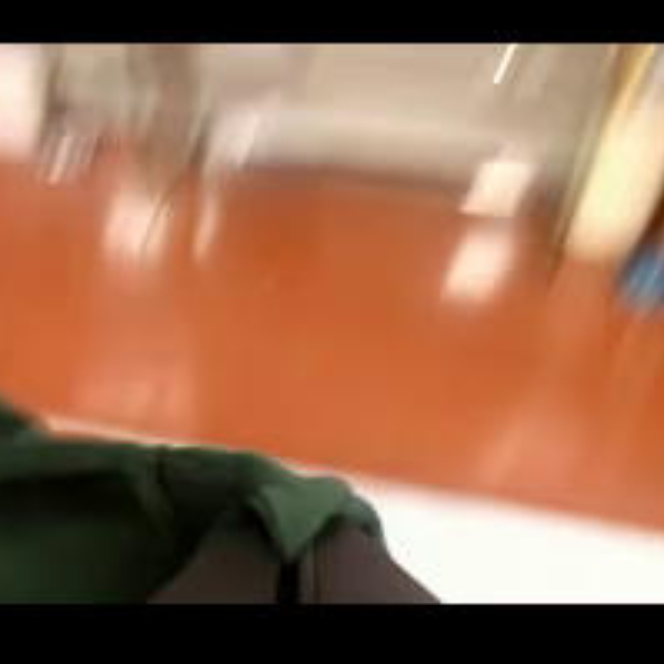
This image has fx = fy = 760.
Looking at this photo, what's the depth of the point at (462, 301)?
984 millimeters, roughly.
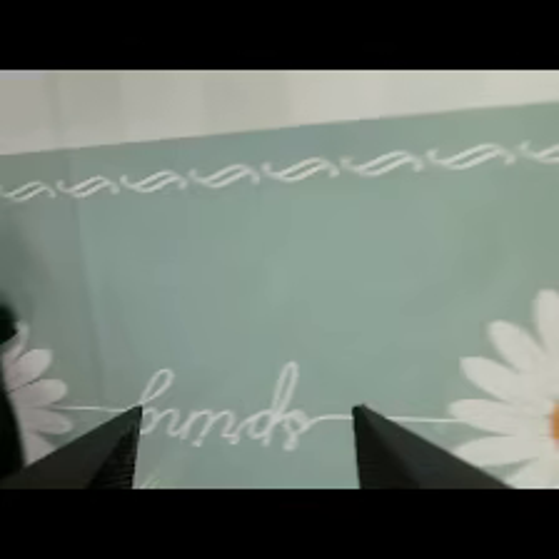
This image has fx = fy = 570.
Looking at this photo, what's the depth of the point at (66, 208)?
297 millimeters, roughly.
